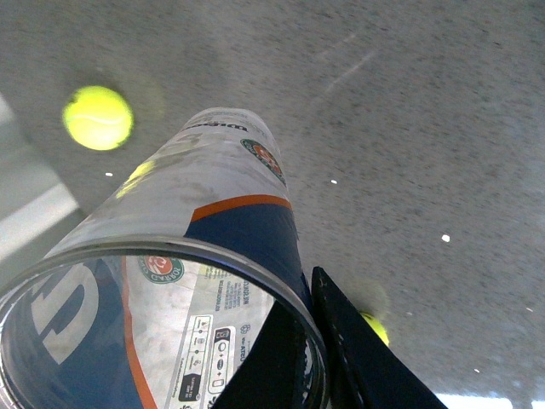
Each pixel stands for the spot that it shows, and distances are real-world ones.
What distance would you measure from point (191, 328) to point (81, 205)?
47.8 centimetres

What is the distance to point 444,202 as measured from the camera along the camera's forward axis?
0.341 m

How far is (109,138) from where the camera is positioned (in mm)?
365

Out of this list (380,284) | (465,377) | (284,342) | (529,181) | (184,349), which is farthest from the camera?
(465,377)

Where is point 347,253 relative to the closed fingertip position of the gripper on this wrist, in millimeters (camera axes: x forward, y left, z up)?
(310, -83, -32)

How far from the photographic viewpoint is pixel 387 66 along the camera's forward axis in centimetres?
29.3

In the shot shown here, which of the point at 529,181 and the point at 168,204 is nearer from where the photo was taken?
the point at 168,204

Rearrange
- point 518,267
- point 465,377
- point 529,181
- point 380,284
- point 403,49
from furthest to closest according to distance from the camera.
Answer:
1. point 465,377
2. point 380,284
3. point 518,267
4. point 529,181
5. point 403,49

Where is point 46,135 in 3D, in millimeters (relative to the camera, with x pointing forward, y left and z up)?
(463, 310, 102)

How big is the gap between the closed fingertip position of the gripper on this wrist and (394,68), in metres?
0.257

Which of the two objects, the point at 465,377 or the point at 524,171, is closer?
the point at 524,171

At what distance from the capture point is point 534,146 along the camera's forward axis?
29.0 cm

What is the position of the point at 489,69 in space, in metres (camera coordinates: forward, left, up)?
(0.271, -0.175, 0.113)

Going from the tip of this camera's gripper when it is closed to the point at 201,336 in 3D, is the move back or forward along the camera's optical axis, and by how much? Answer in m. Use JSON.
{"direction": "forward", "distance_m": 0.029}

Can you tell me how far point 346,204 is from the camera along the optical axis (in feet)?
1.237

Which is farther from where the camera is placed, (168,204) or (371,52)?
(371,52)

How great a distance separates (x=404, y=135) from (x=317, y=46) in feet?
0.376

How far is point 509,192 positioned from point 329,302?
31.9cm

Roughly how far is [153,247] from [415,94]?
297mm

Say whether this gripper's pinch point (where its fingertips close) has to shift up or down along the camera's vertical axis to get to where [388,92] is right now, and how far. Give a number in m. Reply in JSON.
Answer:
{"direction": "up", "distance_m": 0.126}

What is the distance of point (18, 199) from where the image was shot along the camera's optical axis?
434 mm

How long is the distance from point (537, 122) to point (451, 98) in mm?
71

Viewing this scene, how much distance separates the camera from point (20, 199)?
0.435 meters

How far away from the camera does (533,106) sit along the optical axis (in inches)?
10.83

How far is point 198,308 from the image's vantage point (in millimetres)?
140

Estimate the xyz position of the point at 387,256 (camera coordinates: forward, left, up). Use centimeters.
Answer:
(39.6, -13.4, -5.4)

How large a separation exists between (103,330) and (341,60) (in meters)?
0.283
